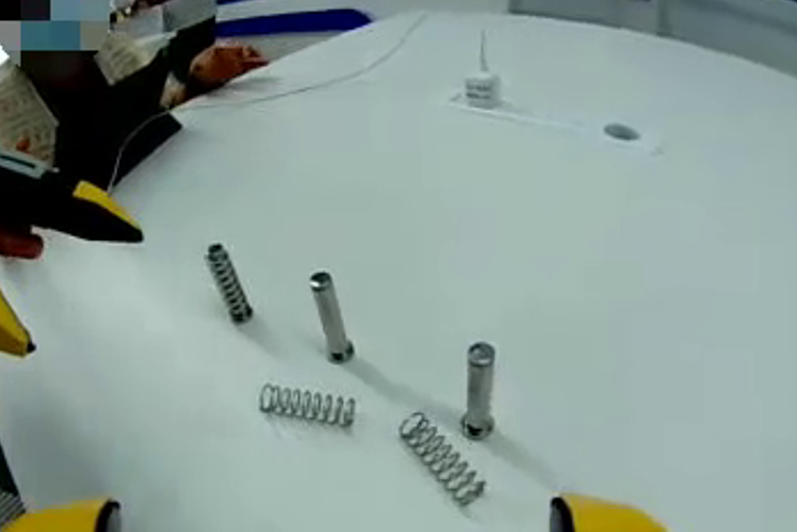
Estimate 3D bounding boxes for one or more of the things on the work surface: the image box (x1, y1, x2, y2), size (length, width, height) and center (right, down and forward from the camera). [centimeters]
silver metal pin: [460, 342, 495, 440], [1.4, 0.9, 5.8], [3.7, 5.9, 21.3] cm
silver metal pin: [309, 271, 355, 365], [1.4, 1.3, 5.7], [-3.5, 3.1, 26.2] cm

